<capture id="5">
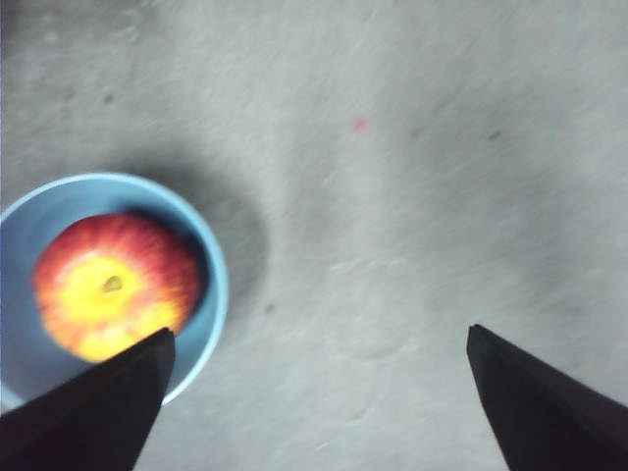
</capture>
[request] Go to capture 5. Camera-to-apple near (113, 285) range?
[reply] 20.3 cm.
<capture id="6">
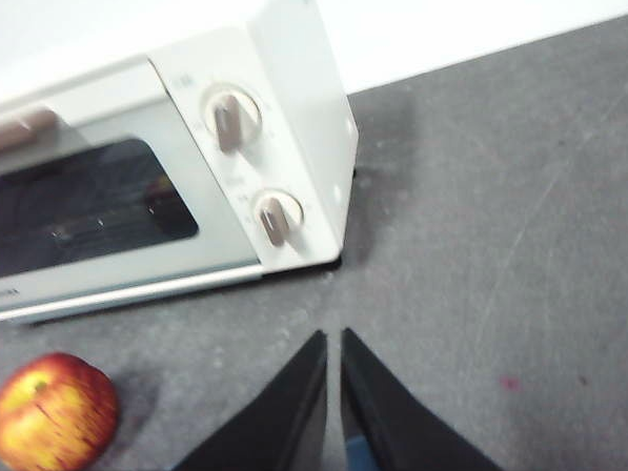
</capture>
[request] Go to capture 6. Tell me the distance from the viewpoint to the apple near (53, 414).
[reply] 28.8 cm.
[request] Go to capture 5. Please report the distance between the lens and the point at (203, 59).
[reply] 28.9 cm.
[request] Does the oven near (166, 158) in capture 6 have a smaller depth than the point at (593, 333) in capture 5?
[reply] No.
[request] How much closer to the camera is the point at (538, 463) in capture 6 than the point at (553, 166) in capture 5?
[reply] 7.0 cm.
